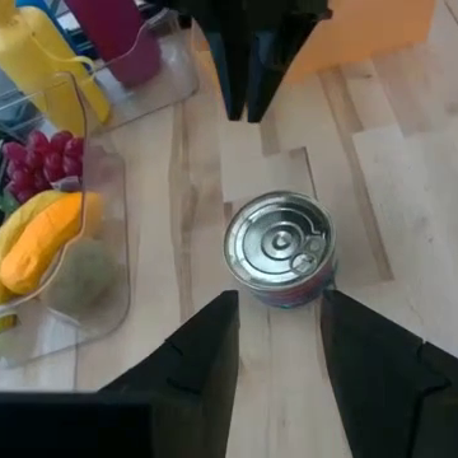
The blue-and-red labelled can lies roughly 7.6 in from the fingertips.
